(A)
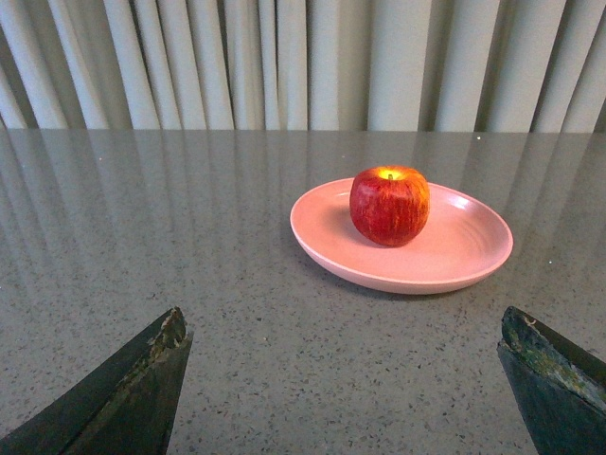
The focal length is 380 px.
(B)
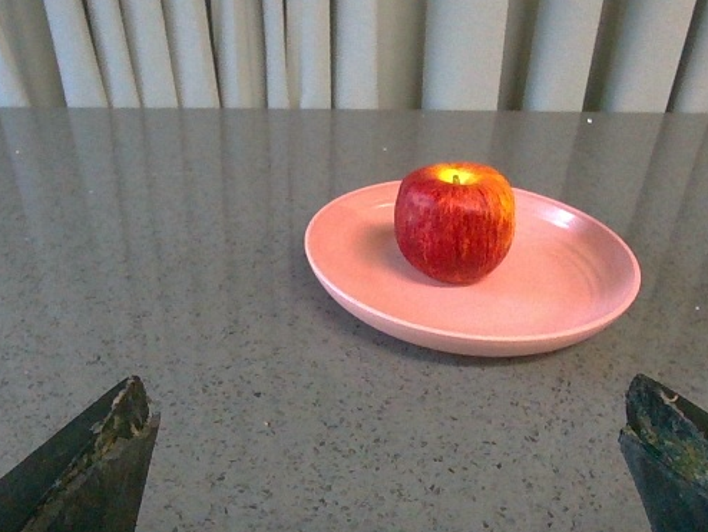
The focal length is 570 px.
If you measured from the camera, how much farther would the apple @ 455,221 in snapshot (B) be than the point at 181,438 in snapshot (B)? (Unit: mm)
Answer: 70 mm behind.
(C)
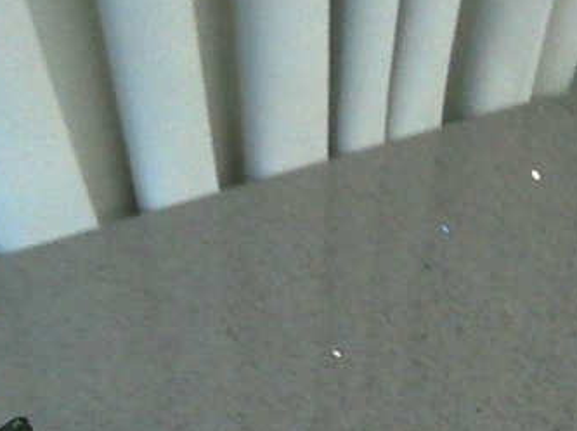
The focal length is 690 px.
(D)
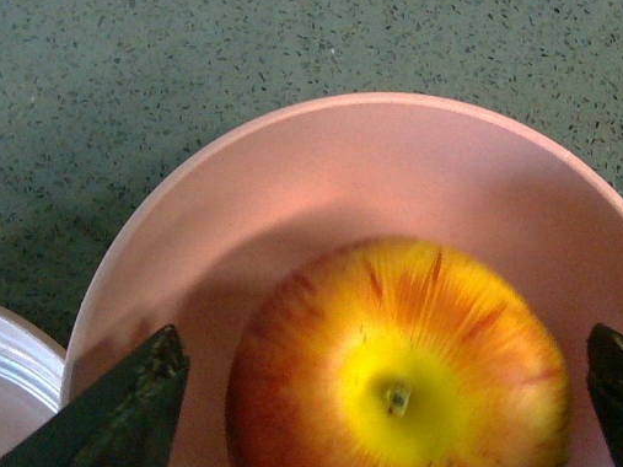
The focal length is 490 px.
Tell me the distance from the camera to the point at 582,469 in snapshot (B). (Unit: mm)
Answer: I'd say 238 mm.
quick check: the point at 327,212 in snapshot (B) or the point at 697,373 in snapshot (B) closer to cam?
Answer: Pretty sure it's the point at 697,373 in snapshot (B).
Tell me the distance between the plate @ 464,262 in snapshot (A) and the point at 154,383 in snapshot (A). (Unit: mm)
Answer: My estimate is 300 mm.
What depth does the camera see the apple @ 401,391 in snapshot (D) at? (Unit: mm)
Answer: It's about 84 mm away.
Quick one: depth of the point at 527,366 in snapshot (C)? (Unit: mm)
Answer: Roughly 444 mm.
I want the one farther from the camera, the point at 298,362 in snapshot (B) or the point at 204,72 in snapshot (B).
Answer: I think the point at 204,72 in snapshot (B).
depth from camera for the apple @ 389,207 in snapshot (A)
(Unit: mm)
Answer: 310 mm, roughly.
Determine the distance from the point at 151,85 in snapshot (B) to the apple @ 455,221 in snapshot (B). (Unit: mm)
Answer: My estimate is 516 mm.
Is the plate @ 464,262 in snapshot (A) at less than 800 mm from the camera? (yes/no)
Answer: Yes.
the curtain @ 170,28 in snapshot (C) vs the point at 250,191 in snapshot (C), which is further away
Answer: The point at 250,191 in snapshot (C) is further away.
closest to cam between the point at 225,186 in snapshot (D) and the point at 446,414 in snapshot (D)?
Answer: The point at 446,414 in snapshot (D) is closer to the camera.
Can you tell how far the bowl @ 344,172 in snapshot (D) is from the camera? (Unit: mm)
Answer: The bowl @ 344,172 in snapshot (D) sits about 131 mm away.
